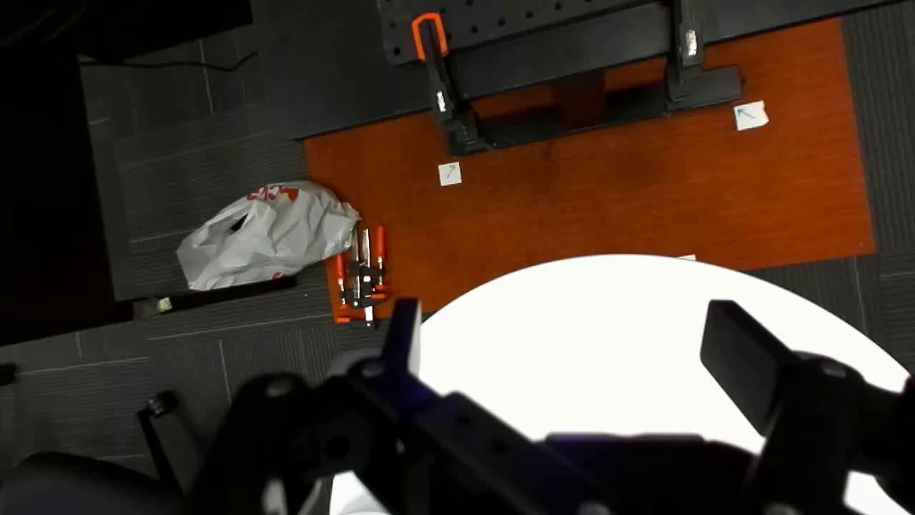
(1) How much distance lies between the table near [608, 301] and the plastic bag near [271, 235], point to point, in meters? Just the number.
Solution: 0.877
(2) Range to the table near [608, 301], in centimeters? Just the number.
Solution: 48.5
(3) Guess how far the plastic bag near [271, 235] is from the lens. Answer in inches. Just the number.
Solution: 45.6
